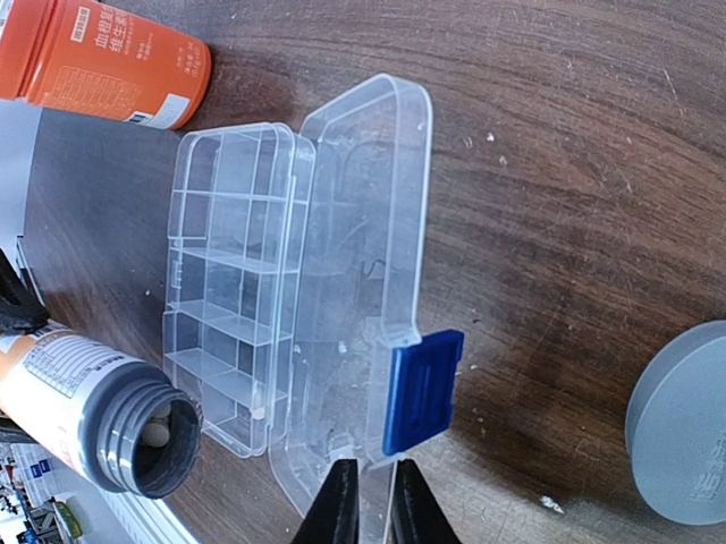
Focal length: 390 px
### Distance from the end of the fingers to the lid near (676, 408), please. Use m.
approximately 0.077 m

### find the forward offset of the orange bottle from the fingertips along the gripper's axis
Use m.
approximately 0.073 m

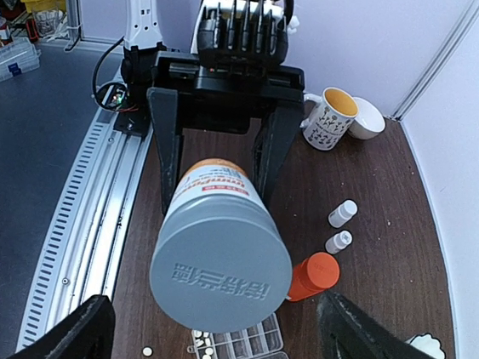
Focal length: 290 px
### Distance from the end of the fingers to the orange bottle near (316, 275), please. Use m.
approximately 0.298 m

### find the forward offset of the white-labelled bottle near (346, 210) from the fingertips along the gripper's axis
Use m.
approximately 0.332 m

